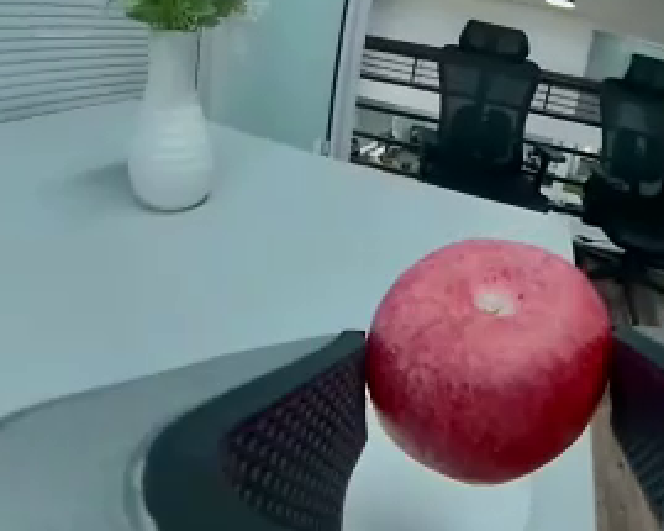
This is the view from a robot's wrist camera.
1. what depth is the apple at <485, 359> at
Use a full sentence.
From the look of it, the apple at <485, 359> is 8.0 cm from the camera.
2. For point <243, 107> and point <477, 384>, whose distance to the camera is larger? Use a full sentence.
In this photo, of point <243, 107> and point <477, 384>, the more distant one is point <243, 107>.
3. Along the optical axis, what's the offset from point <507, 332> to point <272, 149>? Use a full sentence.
Behind point <507, 332>, at a greater camera distance, sits point <272, 149>, by 61.0 cm.
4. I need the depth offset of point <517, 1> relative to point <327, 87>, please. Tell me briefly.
Relative to point <327, 87>, point <517, 1> is further back by 114.8 cm.
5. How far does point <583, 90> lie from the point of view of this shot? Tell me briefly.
In camera coordinates, point <583, 90> has a depth of 145.8 cm.
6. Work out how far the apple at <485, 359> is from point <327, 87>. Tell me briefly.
The apple at <485, 359> and point <327, 87> are 204.0 cm apart.
